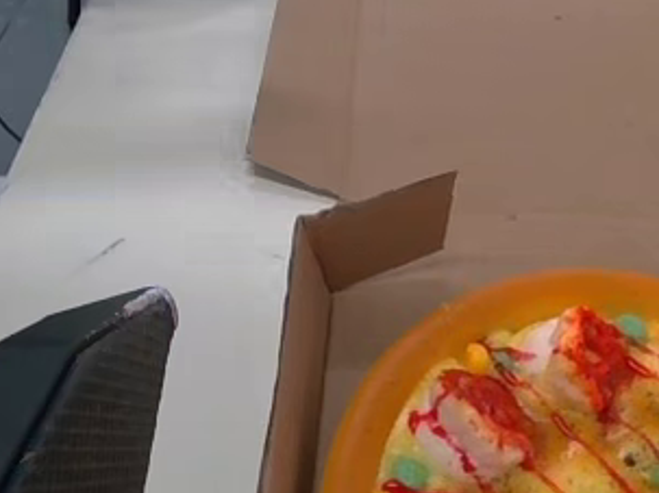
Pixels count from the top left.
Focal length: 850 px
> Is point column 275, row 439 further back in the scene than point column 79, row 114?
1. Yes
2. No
2
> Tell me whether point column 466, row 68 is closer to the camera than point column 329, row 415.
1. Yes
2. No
2
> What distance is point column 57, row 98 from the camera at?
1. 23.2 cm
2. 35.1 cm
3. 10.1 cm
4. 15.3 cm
2
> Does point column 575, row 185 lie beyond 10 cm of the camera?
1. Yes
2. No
1
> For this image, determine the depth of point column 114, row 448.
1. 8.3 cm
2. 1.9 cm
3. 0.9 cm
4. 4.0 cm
1
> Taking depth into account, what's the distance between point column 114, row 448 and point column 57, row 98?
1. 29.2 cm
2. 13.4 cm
1
